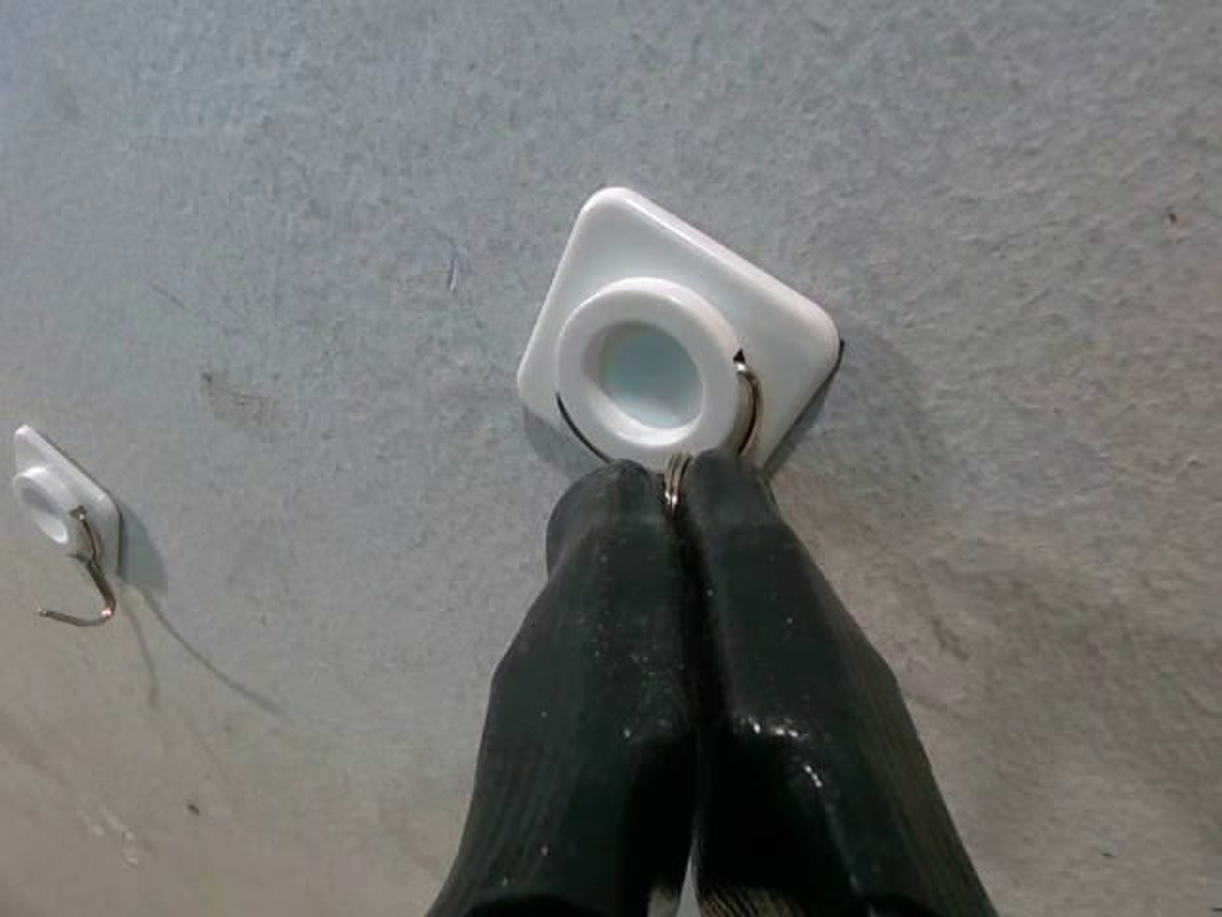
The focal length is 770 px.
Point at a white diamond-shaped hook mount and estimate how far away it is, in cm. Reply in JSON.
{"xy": [669, 348], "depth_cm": 10.8}
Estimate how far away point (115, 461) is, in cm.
22.1
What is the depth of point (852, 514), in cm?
11.2
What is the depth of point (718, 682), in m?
0.06
